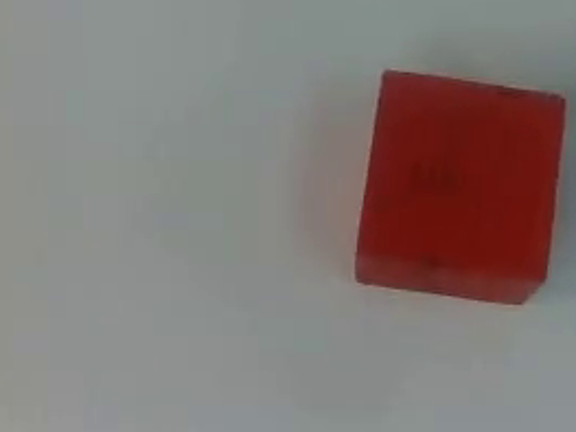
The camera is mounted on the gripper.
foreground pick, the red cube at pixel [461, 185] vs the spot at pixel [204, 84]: The red cube at pixel [461, 185]
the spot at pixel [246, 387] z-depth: 37.6 centimetres
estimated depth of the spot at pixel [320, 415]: 37.3 centimetres
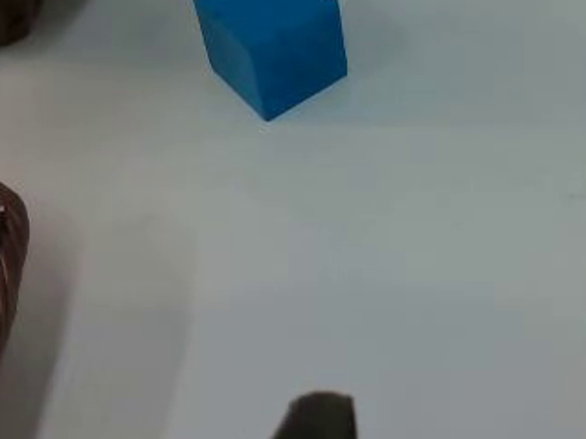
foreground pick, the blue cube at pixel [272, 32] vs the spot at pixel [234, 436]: The spot at pixel [234, 436]
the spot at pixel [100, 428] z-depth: 44.2 centimetres
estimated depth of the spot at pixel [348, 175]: 50.2 centimetres
